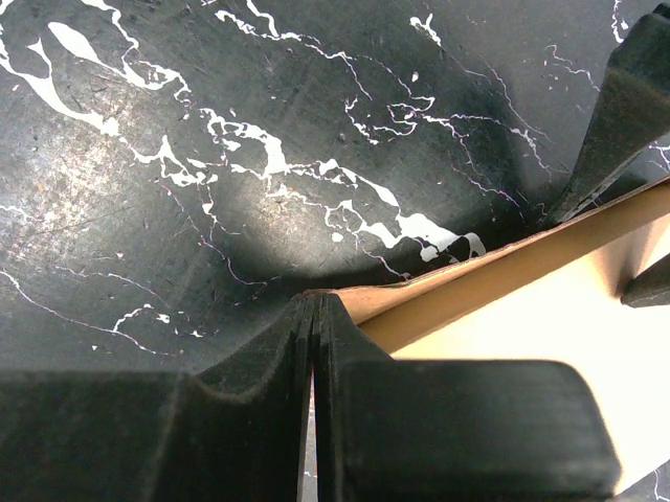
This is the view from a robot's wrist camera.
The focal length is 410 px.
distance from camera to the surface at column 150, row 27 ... 14 cm.
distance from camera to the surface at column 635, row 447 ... 20 cm.
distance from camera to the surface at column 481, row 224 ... 19 cm.
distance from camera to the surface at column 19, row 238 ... 13 cm.
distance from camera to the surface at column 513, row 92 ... 18 cm.
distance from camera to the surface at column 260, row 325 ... 16 cm.
